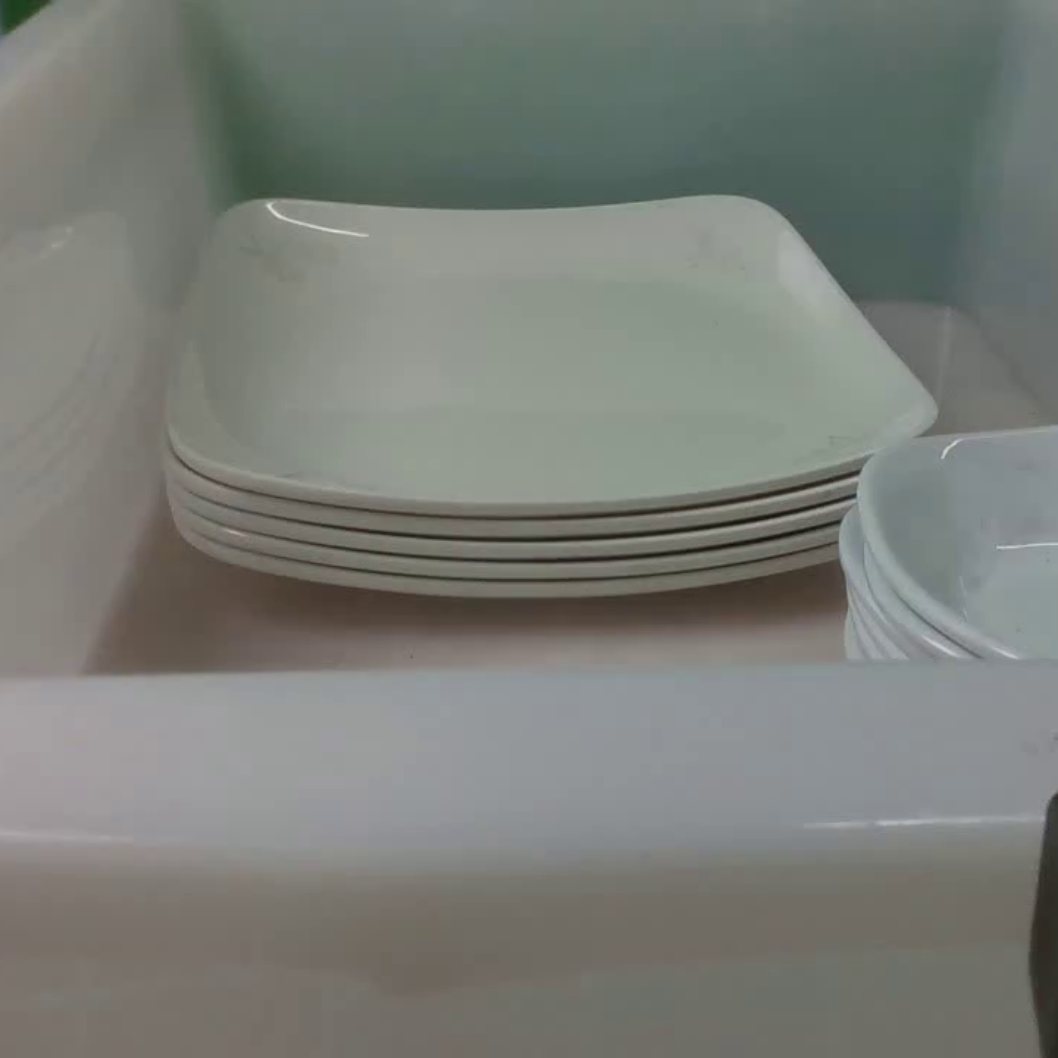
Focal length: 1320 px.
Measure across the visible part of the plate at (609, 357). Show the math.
Physical span ≈ 22.2 cm
Opposite edges: (176, 360), (895, 355)
Span in pixels = √((895 − 176)² + (360 − 355)²) = 719 px
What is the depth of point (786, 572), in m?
0.385
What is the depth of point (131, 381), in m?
0.392
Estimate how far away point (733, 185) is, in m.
0.562
